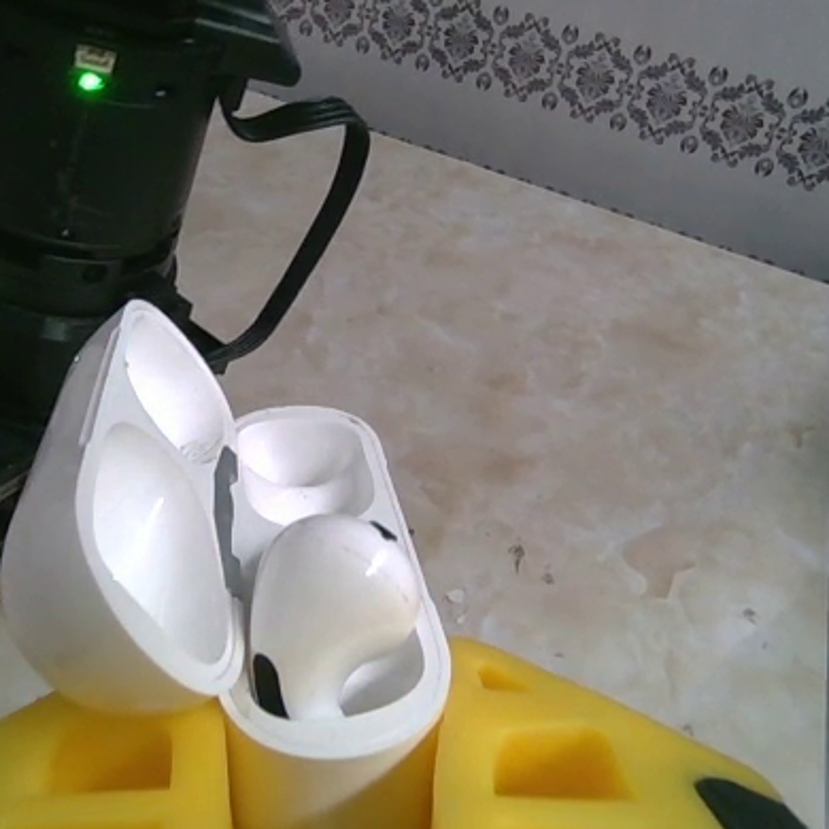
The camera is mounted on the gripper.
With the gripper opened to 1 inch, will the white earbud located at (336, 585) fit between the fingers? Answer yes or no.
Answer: Yes
